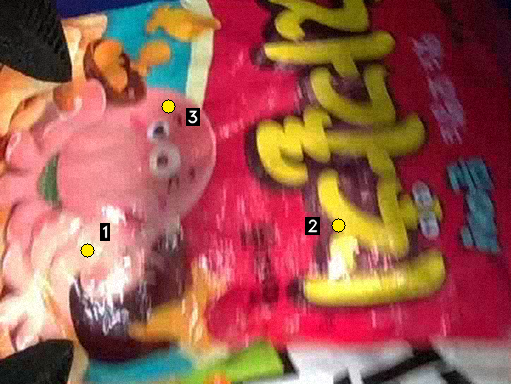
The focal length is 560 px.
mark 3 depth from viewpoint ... 19 centimetres
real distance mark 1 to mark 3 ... 6 centimetres
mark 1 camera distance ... 18 centimetres
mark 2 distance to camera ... 17 centimetres
